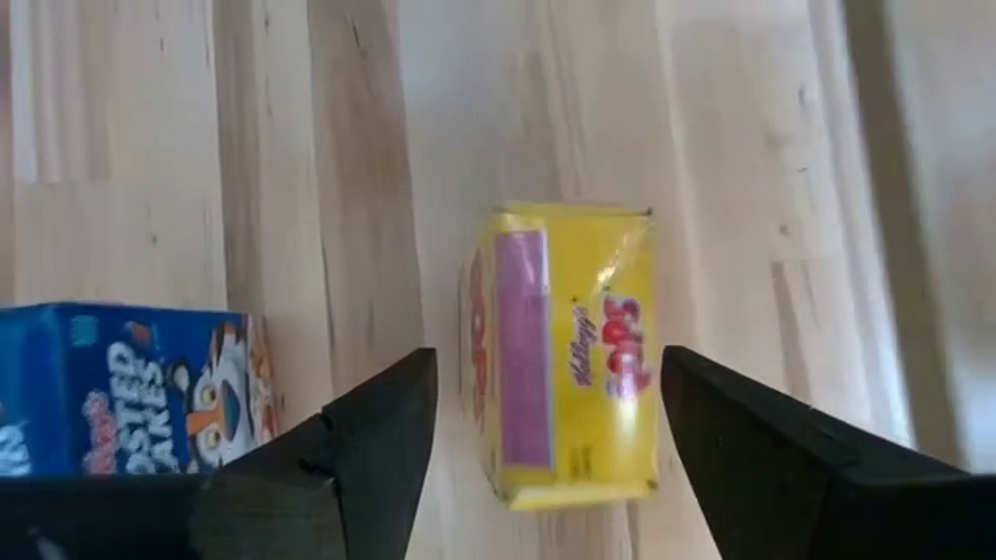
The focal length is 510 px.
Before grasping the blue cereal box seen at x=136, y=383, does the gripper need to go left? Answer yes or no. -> Yes
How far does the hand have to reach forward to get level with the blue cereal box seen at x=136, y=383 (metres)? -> It's 0.019 m.
